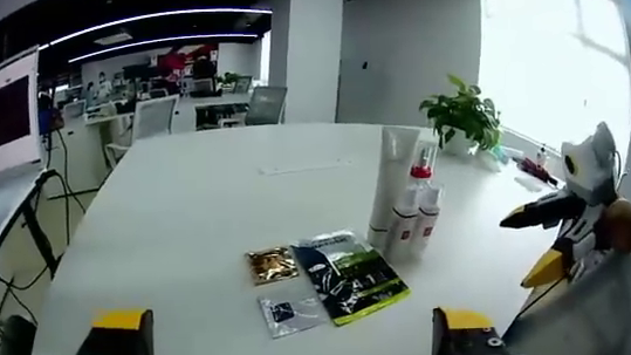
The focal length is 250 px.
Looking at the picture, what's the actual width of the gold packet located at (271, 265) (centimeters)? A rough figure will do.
6 cm.

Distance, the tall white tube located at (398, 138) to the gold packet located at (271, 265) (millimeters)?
243 mm.

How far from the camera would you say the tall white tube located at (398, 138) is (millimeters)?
298 mm.

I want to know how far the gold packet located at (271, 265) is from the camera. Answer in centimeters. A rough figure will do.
33 cm.

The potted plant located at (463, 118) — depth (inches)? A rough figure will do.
33 in.

